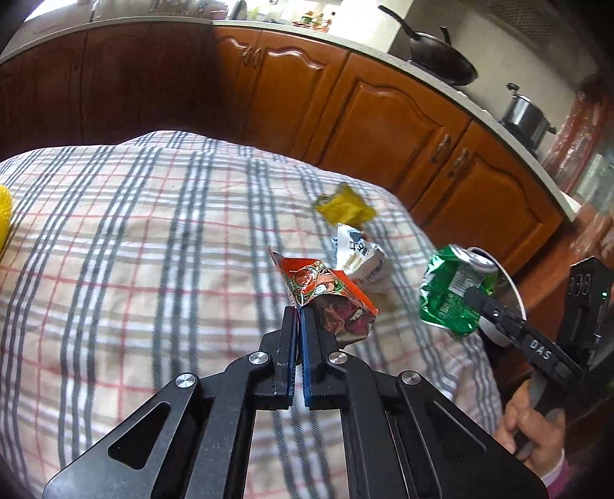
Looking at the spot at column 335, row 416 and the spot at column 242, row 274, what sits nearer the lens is the spot at column 335, row 416.
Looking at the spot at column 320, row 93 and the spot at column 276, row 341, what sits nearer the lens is the spot at column 276, row 341.
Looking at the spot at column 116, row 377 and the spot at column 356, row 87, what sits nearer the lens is the spot at column 116, row 377.
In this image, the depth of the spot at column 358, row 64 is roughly 23.2 inches.
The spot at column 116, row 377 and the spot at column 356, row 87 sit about 35.2 inches from each other.
